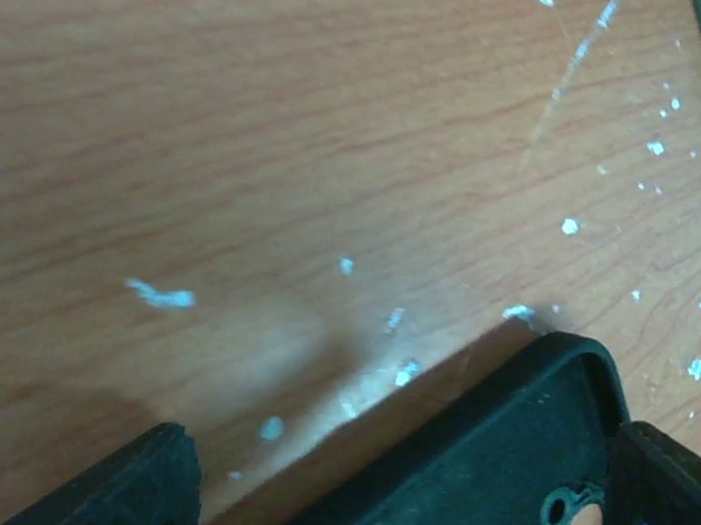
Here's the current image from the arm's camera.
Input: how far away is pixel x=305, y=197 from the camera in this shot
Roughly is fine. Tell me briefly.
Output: Roughly 108 millimetres.
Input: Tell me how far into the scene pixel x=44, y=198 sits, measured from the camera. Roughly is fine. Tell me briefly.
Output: 89 millimetres.
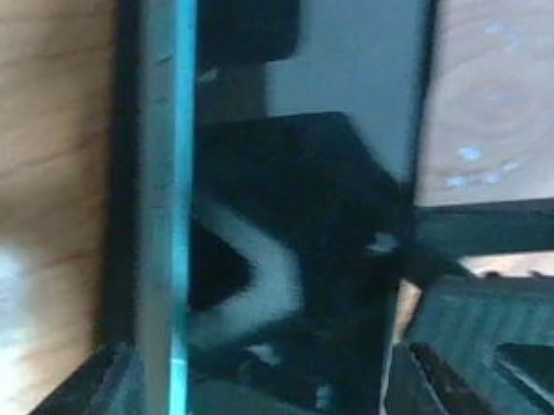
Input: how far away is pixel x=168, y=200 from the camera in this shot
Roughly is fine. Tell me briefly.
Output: Roughly 103 millimetres.
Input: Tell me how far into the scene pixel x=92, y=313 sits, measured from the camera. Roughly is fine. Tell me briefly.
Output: 116 millimetres.
